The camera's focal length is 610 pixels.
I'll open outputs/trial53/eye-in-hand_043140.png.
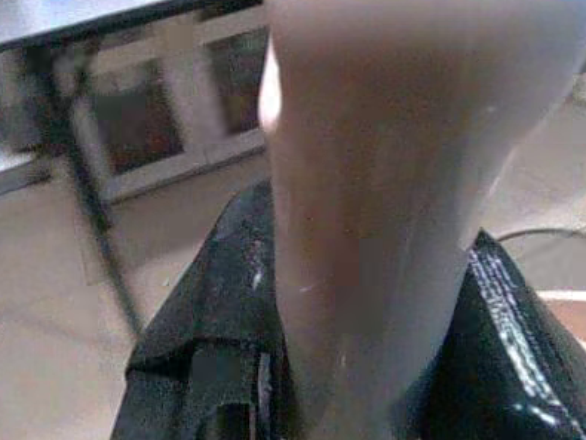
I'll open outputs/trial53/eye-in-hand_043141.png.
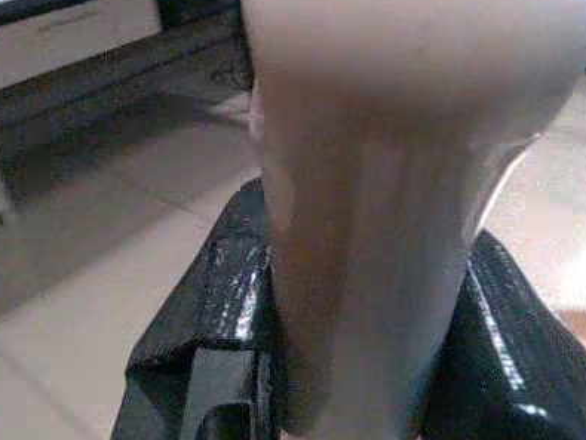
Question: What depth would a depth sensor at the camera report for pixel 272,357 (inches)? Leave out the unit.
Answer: 2.6

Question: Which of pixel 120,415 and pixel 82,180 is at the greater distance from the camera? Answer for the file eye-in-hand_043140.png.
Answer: pixel 82,180

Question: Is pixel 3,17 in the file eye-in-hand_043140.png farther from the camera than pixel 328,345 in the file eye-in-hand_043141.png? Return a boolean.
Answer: true

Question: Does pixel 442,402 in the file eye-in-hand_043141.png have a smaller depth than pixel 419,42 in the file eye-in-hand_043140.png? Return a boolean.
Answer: false

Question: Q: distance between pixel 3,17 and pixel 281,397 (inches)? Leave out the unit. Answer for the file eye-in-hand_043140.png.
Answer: 43.2

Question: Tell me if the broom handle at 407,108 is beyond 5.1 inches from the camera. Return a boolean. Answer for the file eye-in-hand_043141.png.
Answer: false

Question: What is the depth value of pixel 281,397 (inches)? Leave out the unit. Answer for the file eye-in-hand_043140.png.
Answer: 2.7

